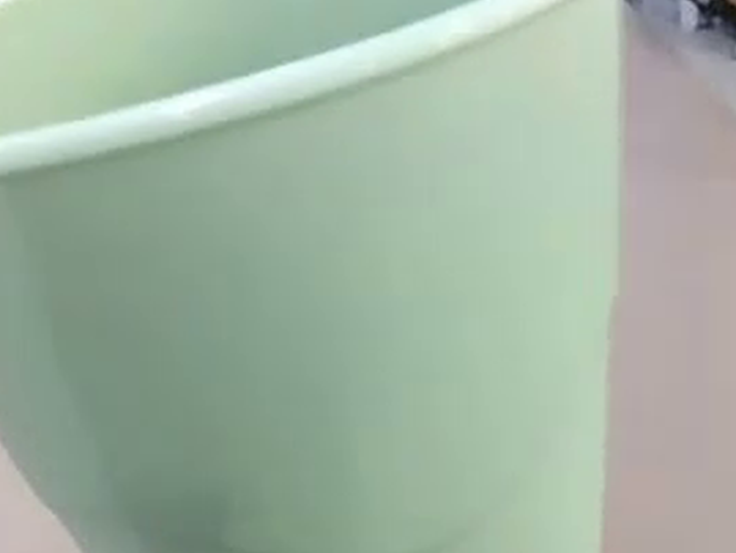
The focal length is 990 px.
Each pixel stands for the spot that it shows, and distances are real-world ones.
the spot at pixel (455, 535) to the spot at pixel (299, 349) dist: 3 cm.
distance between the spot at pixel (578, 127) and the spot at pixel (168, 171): 4 cm.
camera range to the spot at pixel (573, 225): 9 cm.
